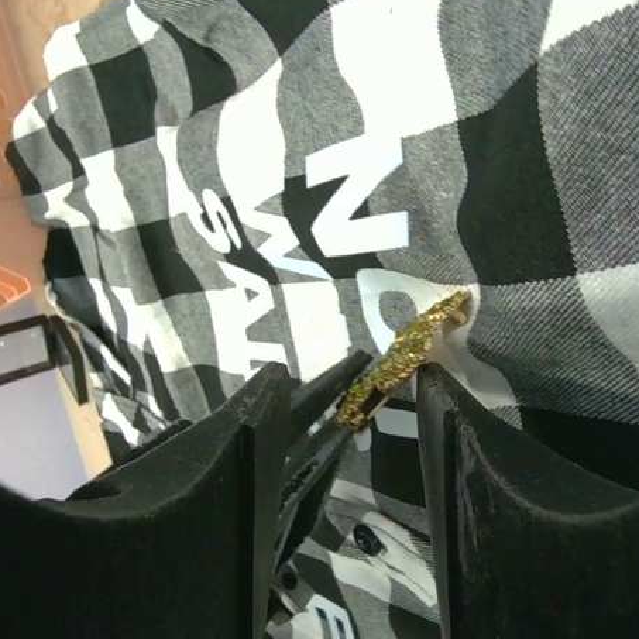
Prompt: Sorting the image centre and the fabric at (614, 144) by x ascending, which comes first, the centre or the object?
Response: The centre.

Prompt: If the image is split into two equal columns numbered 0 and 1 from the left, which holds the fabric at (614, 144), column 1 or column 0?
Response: Column 1.

